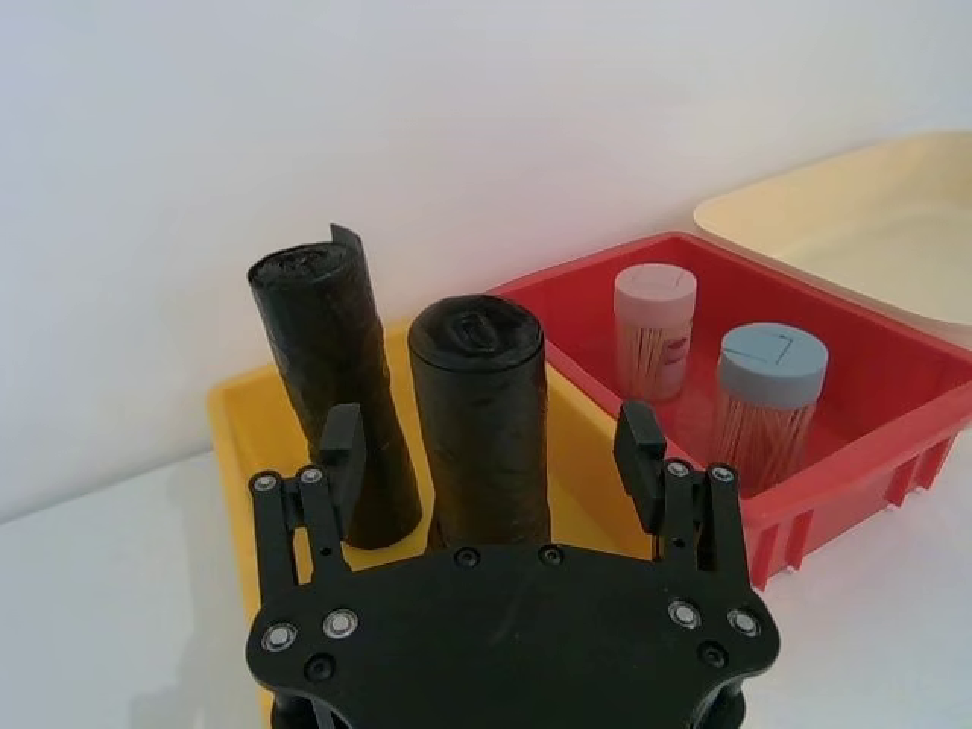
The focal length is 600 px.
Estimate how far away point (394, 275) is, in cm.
43.1
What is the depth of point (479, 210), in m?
0.439
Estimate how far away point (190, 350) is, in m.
0.395
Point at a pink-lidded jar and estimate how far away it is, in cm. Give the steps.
Location: (653, 292)
Edge pixels: (655, 265), (655, 401)
Size in the image = 401 - 265 = 136 px
Physical size ≈ 9.4 cm
Depth = focal length * physical size / size in the image = 600 * 9.4 / 136 = 41.5 cm
